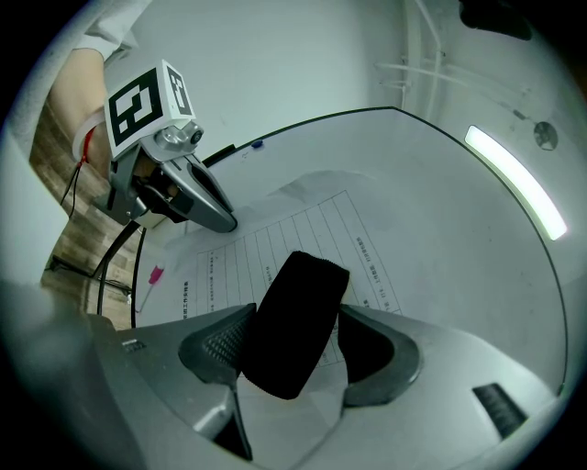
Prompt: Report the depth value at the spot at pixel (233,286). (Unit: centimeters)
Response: 14.3 cm.

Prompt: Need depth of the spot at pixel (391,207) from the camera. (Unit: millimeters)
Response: 153 mm.

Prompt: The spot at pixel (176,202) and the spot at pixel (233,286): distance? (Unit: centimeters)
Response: 10.8 cm.

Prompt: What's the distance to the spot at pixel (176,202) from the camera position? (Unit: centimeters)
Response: 11.2 cm.

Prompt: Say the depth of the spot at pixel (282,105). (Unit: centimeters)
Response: 31.7 cm.

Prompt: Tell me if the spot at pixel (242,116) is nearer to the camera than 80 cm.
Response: Yes.

